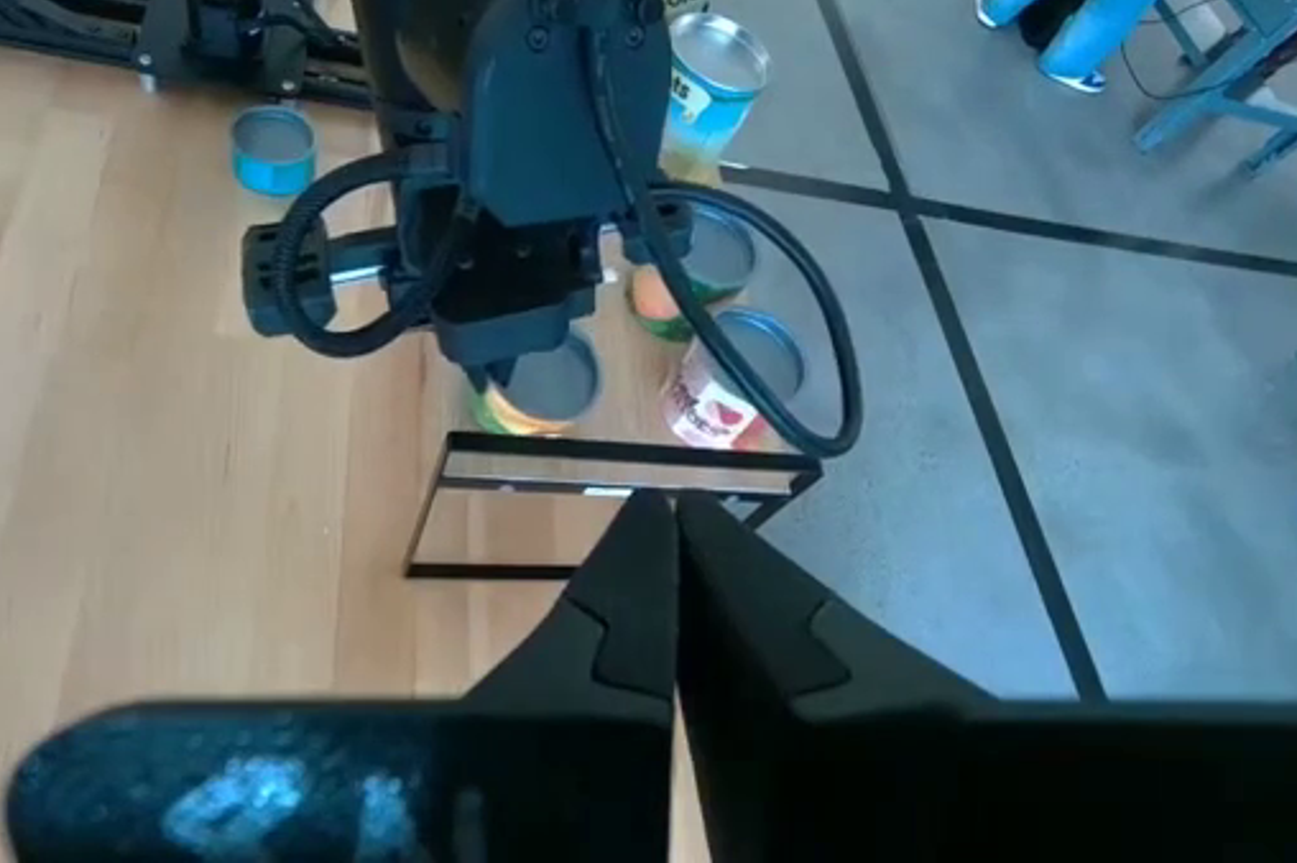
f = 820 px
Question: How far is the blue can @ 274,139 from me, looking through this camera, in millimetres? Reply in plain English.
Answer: 634 mm or so.

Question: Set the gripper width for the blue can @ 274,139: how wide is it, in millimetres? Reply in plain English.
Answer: 60 mm, roughly.

